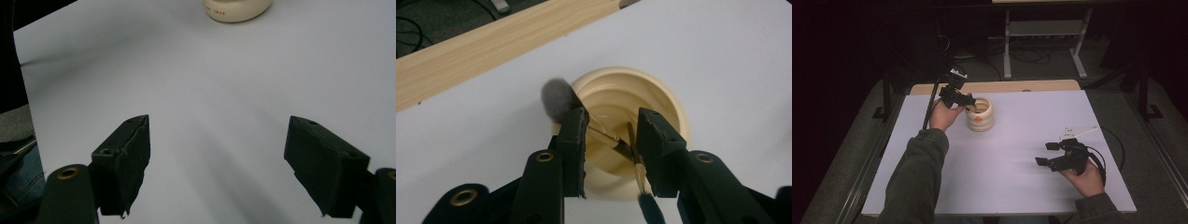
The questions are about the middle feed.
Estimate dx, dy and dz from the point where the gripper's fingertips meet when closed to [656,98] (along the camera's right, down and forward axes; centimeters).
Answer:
(4.0, -1.7, 5.1)

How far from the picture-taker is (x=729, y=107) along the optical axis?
0.266 meters

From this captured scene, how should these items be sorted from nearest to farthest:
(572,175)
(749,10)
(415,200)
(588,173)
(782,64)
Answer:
1. (572,175)
2. (588,173)
3. (415,200)
4. (782,64)
5. (749,10)

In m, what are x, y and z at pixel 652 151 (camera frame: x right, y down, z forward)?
(0.025, 0.017, 0.085)

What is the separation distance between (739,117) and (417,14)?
4.929 feet

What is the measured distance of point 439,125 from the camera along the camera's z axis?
22.5 centimetres

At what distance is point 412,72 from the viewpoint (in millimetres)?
272

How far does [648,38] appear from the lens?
30.2cm

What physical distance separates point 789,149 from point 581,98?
0.893 feet

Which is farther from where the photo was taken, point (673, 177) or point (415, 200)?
point (415, 200)

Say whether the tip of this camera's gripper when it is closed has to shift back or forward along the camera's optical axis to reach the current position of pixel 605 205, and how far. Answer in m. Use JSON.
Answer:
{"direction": "forward", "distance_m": 0.095}

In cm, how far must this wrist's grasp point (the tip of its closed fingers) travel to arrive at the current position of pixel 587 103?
8.3

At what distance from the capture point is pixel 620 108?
0.682 ft

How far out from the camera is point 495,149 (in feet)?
0.723

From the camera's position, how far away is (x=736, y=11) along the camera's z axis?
34.2cm

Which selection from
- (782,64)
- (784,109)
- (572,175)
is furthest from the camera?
(782,64)

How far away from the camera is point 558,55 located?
0.904 ft

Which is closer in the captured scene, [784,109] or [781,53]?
[784,109]

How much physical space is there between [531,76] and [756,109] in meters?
0.303

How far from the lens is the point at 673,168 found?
7.7 centimetres

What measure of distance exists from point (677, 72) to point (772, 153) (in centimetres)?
15.1

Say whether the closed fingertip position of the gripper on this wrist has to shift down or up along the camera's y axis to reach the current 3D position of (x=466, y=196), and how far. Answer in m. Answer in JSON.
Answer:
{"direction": "down", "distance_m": 0.018}

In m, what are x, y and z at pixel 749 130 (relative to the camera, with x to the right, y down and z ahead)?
(0.199, 0.025, 0.255)

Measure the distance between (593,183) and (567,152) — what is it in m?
0.061

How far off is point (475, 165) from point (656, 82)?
0.199m

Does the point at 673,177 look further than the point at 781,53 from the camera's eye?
No

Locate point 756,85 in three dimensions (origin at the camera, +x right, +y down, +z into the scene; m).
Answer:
(0.233, -0.037, 0.285)
